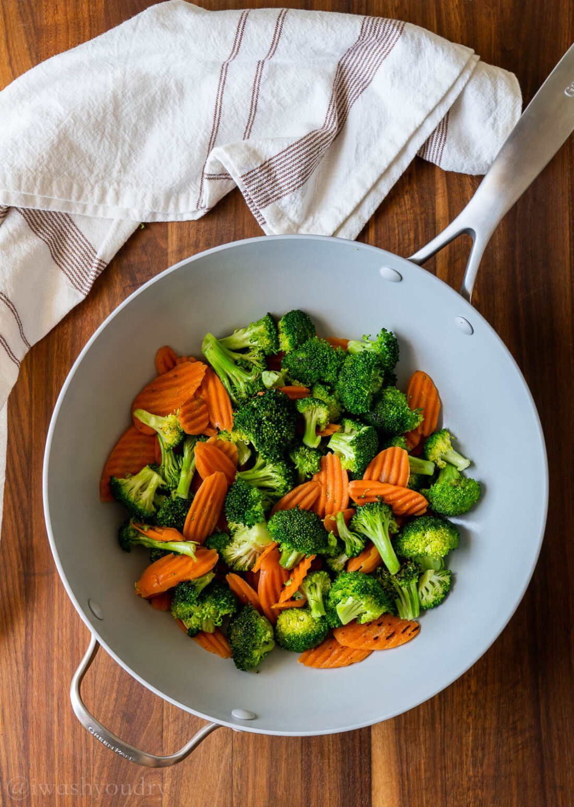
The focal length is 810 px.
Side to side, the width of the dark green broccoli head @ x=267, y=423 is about 0.040m.
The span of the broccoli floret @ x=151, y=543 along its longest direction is 0.049m.
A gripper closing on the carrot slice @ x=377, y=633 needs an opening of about 0.019m.
